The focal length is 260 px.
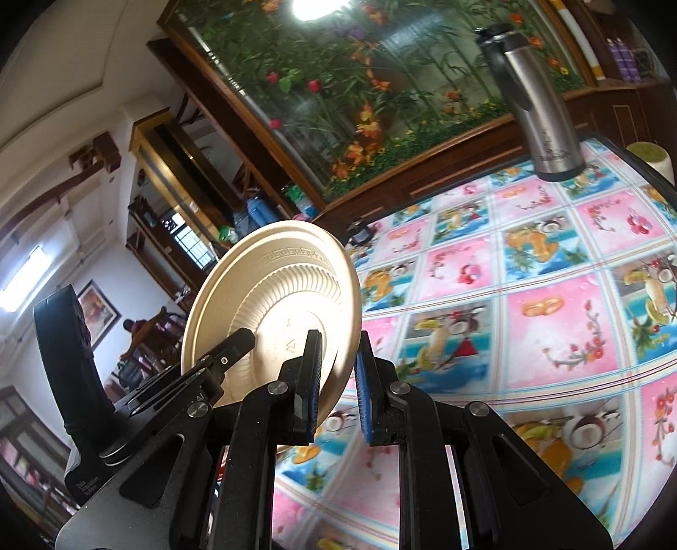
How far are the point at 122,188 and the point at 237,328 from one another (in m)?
4.023

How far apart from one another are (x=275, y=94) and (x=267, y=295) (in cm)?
155.8

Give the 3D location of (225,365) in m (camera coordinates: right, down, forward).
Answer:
(-0.075, 0.061, 0.161)

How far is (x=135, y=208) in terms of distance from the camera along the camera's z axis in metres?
2.923

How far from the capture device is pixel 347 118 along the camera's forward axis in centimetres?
122.8

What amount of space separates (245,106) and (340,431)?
68.41 inches

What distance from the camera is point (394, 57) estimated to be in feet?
2.947

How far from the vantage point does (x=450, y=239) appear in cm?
45.1

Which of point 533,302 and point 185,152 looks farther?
point 185,152

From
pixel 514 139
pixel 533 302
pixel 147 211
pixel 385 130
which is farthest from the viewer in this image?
pixel 147 211

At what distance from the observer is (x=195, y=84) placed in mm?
1305

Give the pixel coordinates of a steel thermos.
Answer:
[538,106]

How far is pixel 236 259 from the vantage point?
0.615 feet

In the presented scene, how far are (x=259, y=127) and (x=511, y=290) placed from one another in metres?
1.624

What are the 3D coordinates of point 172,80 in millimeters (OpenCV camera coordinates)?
(-1845, -2222, 1869)

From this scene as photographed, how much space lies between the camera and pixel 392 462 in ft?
0.684

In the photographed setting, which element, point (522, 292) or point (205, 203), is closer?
point (522, 292)

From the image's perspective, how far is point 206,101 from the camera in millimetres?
1372

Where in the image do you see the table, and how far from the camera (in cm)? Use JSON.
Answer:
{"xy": [529, 296], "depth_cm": 24.6}
